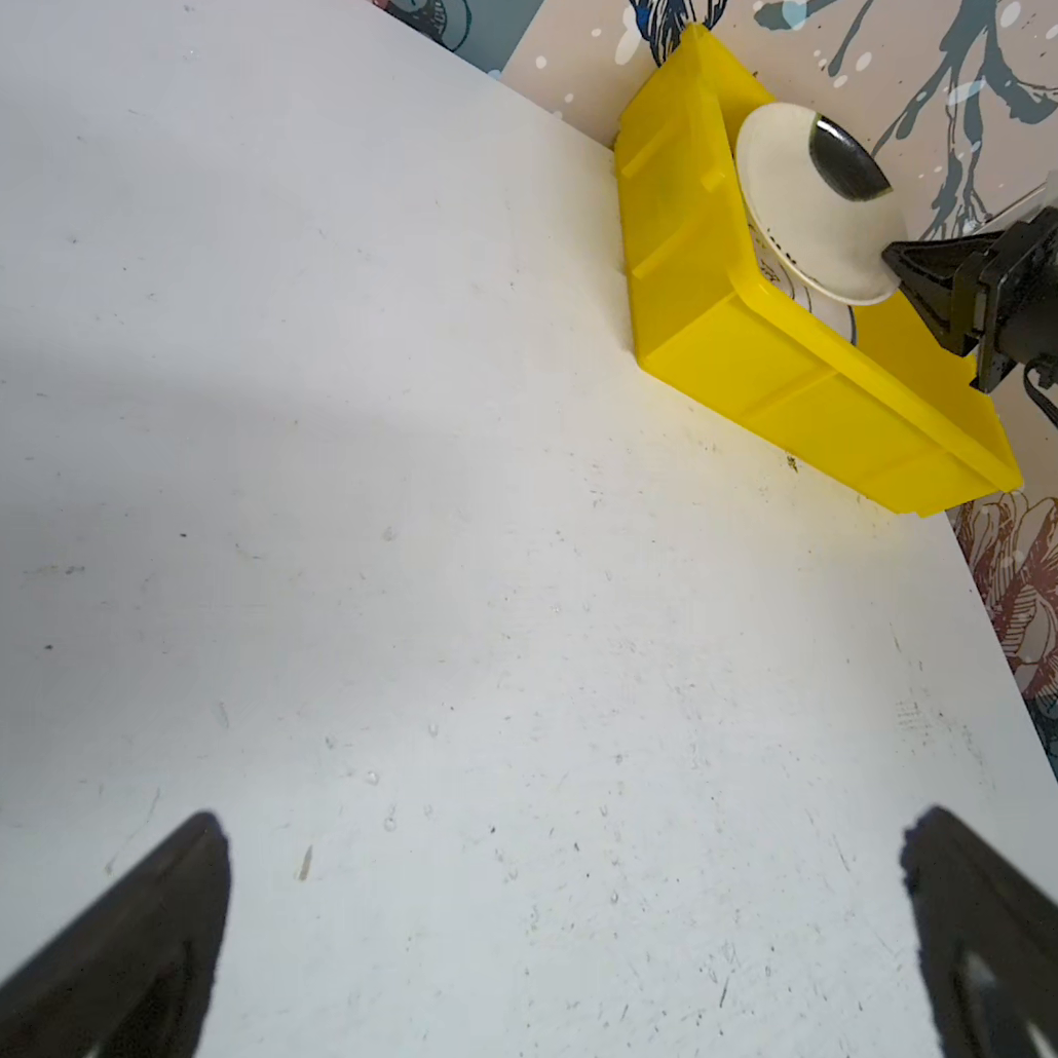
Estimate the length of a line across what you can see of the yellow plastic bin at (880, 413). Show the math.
Real size ≈ 39.9 cm
Edges: (622, 120), (922, 514)
Size in pixels = √((922 - 622)² + (514 - 120)²) = 495 px
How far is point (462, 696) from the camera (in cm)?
26.3
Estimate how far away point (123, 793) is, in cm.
18.6
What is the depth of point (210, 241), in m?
0.273
